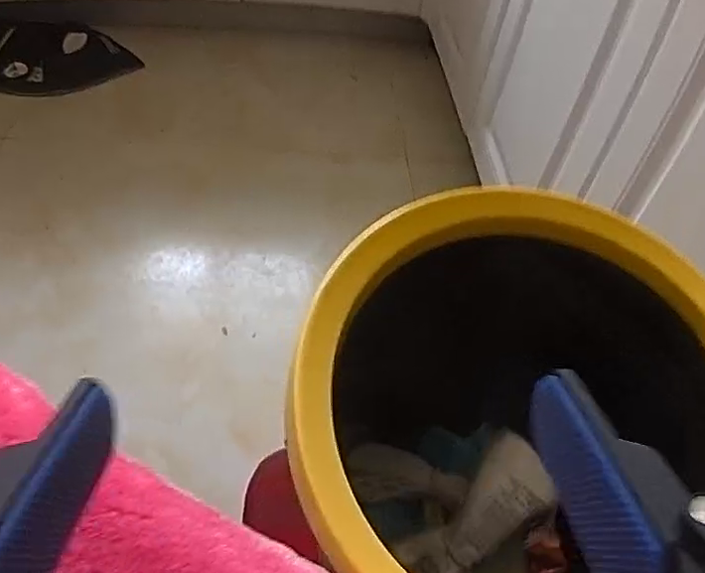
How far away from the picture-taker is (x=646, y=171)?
1.724ft

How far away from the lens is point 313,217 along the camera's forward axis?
3.390 ft

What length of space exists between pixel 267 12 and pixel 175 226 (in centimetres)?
63.2

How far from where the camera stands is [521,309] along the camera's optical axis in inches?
15.35

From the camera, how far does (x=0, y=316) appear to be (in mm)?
805

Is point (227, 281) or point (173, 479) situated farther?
point (227, 281)

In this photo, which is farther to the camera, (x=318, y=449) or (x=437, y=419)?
(x=437, y=419)

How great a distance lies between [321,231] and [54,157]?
519 millimetres

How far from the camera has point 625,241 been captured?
13.65 inches

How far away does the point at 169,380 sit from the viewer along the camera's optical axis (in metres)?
0.803

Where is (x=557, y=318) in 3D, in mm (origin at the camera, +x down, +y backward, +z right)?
(22, -388, 135)

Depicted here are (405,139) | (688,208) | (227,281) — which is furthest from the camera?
(405,139)

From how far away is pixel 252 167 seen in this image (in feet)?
3.555

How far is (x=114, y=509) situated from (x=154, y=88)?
1.175 metres

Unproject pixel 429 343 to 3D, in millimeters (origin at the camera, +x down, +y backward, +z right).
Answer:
(37, -399, 50)

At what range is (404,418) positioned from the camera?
463mm

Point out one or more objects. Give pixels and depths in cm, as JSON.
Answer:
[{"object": "yellow-rimmed trash bin", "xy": [526, 207], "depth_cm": 34.9}, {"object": "dark mat", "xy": [30, 63], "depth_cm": 115.2}]

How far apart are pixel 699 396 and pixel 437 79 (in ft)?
3.728
